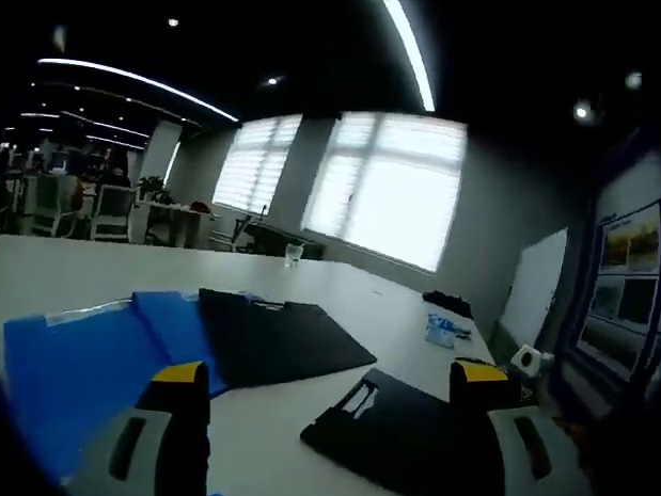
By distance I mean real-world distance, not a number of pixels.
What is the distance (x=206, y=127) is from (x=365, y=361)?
6442 millimetres

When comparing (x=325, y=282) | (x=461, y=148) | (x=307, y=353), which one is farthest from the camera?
(x=461, y=148)

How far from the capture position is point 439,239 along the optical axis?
6.913 ft

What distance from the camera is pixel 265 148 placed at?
369.9 cm

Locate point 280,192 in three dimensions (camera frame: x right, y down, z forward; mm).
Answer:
(-767, -855, 3333)

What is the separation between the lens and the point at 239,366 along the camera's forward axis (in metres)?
0.27

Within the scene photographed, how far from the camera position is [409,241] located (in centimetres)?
227.3

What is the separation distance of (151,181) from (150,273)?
3.40 meters

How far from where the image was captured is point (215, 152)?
186.41 inches

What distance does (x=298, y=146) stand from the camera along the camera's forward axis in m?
3.25

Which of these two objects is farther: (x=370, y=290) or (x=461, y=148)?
(x=461, y=148)

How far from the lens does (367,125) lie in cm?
265.2

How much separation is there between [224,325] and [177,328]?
88 mm

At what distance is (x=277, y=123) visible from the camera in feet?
11.93

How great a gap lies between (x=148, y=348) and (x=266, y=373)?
18.0cm

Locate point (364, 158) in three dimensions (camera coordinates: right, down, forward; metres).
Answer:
(0.421, -1.120, 2.635)

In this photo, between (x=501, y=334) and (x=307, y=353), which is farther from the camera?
(x=501, y=334)

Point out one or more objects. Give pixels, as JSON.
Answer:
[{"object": "glass", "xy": [293, 254]}, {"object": "white table", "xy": [89, 262]}]
